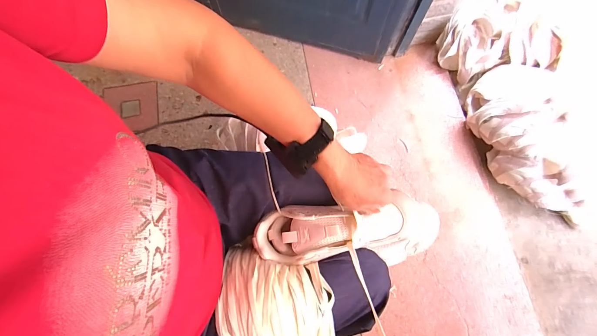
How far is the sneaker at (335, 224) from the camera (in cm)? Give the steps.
Edges: (254, 248), (440, 219)
Physical span across the line of sight: about 30.3 cm
Apparent span = sqrt((440 - 254)^2 + (248 - 219)^2) = 188 px
Focal length: about 280 px
Depth = focal length * physical span / apparent span = 280 * 30.3 / 188 = 45.1 cm
